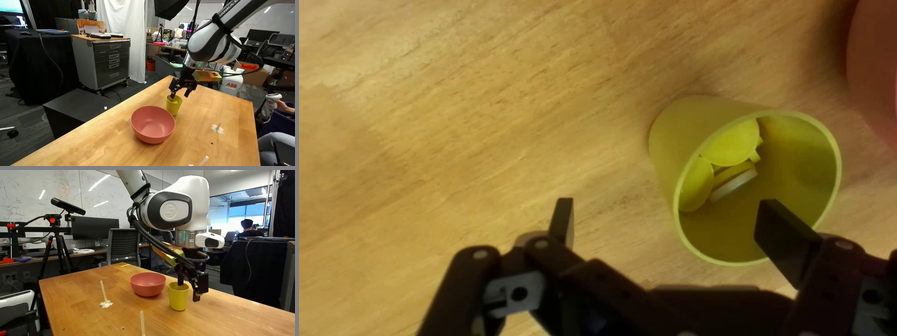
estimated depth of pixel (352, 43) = 7.2 inches.
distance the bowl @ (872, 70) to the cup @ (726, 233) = 4.3 inches.
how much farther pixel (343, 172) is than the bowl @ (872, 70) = 1.4 inches.
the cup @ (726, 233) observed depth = 7.1 inches.
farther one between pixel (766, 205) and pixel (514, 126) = Pixel (514, 126).
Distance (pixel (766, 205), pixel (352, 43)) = 8.8 inches.
